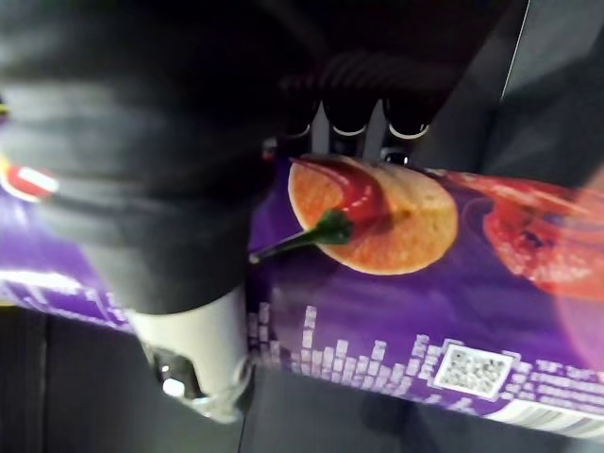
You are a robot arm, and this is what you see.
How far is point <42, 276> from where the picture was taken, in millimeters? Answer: Estimated at 92 mm.
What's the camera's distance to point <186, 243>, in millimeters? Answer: Roughly 52 mm.
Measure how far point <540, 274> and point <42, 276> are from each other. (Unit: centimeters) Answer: Around 15.0 cm, point to point.
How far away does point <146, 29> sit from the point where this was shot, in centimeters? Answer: It's 3.6 cm away.
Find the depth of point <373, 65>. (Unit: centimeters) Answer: I'd say 7.2 cm.
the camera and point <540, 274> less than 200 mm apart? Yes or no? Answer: Yes
